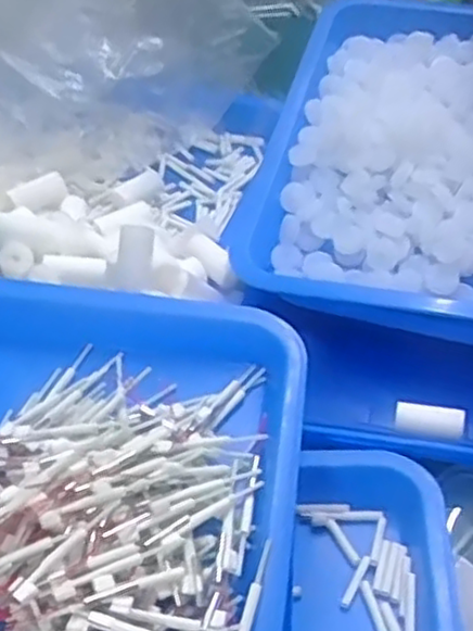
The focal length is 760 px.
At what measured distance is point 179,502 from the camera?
1.160ft

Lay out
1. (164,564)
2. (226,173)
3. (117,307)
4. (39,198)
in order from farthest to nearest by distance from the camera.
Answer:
(226,173) > (39,198) > (117,307) > (164,564)

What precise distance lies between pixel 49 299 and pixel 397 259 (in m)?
0.222

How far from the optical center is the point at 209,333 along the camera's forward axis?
0.428m

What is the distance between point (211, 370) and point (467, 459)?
0.500ft

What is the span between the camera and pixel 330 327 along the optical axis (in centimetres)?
48.6

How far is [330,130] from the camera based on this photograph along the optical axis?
545mm

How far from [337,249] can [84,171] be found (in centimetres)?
24.9

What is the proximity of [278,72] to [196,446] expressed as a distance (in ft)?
1.928

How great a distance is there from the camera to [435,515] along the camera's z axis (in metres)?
0.385

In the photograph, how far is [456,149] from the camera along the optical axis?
53.0cm

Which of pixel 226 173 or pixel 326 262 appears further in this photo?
pixel 226 173

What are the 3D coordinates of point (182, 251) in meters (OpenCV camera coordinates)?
(-0.036, -0.043, 0.528)

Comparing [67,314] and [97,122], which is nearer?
[67,314]

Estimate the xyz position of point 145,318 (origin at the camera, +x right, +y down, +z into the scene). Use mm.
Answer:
(-50, 2, 428)

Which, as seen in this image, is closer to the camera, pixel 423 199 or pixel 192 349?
pixel 192 349

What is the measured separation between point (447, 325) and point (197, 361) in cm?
15.7

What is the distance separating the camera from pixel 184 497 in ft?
1.164

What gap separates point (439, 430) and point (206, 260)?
0.193 m

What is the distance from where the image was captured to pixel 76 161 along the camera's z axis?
641mm

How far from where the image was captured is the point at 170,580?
33.2 cm

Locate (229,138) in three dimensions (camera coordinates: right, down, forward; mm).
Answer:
(-5, -155, 682)

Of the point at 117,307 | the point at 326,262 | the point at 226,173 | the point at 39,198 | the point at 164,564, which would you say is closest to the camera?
the point at 164,564
